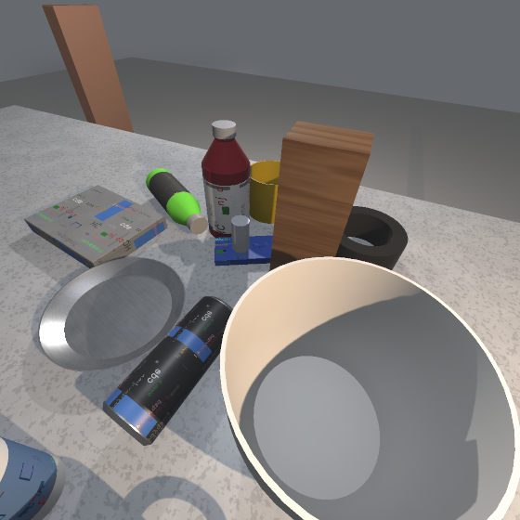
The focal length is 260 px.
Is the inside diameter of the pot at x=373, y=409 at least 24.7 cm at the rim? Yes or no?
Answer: No.
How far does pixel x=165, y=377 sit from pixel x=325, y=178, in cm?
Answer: 21.7 cm.
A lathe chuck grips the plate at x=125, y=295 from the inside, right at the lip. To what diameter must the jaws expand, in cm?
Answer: 15.4 cm.
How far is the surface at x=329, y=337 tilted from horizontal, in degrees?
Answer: 75 degrees.
